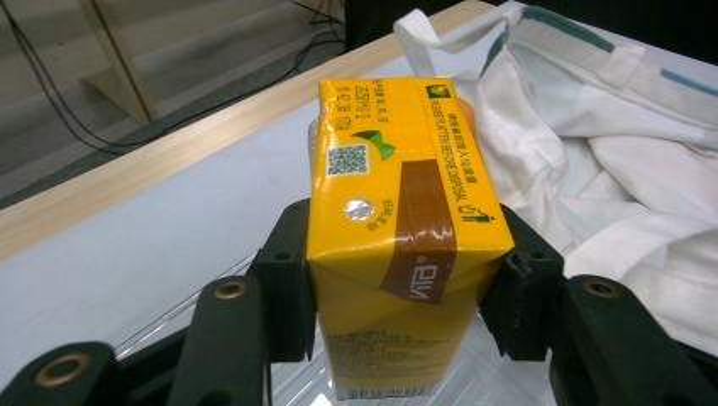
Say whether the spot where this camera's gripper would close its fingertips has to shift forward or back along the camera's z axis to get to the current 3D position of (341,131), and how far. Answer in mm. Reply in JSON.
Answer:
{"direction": "back", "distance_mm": 19}

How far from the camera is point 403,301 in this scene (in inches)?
3.36

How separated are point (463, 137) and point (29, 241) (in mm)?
336

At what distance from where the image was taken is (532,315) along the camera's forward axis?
0.244ft

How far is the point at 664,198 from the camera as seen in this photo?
0.879 ft

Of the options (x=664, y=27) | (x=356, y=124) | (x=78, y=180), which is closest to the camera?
(x=356, y=124)

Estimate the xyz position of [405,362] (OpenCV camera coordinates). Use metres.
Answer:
(0.015, 0.051, 0.117)

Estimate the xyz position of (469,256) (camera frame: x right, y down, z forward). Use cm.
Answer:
(2.3, 1.1, 7.5)

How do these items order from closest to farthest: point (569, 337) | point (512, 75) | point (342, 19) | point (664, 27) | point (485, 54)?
point (569, 337)
point (512, 75)
point (485, 54)
point (664, 27)
point (342, 19)

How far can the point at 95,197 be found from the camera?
1.022 feet

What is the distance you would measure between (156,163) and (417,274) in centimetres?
33.4

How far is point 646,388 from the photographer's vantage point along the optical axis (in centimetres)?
4.7

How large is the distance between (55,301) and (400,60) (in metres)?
0.40

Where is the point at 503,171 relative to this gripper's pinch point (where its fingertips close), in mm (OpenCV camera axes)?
(69, -23, 87)

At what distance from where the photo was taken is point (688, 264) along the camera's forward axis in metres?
0.19

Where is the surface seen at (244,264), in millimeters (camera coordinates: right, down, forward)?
(-77, 43, 251)

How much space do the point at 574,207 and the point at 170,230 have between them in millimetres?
305

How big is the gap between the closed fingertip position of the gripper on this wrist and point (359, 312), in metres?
0.03

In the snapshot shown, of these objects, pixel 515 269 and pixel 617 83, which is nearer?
pixel 515 269

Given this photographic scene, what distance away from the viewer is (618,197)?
0.29 metres

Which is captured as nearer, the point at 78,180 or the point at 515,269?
the point at 515,269

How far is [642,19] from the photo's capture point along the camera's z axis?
736 millimetres

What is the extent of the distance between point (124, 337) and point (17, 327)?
65 millimetres

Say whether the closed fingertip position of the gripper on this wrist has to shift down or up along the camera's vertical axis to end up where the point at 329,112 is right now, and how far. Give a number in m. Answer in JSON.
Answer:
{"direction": "up", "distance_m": 0.031}

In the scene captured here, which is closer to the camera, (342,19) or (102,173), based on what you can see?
(102,173)

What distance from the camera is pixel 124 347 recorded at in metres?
0.21

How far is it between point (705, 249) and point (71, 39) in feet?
4.76
